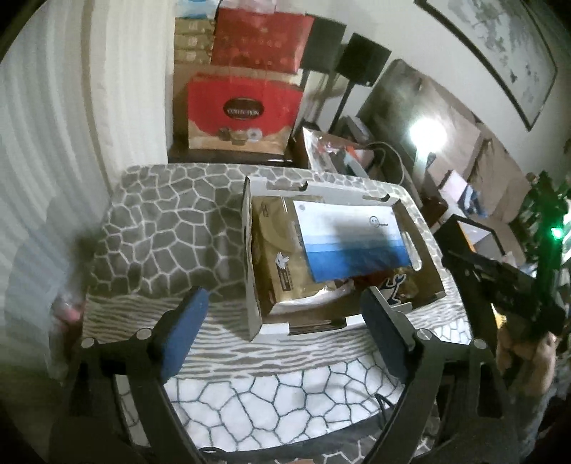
> Estimate depth: pixel 259,383. (in millimeters) Roughly is fine.
approximately 181 millimeters
> which one closer to camera, pixel 350,286 or pixel 237,237?
pixel 350,286
> Give me the range from the camera to pixel 136,314. (in millimeters) Roughly is fine.
approximately 188 millimeters
> Let me know the depth of pixel 357,104. (in millimeters) Roughly is fine.
approximately 1015 millimeters
> Given pixel 350,130 and pixel 258,66, return the one closer to the camera.
pixel 258,66
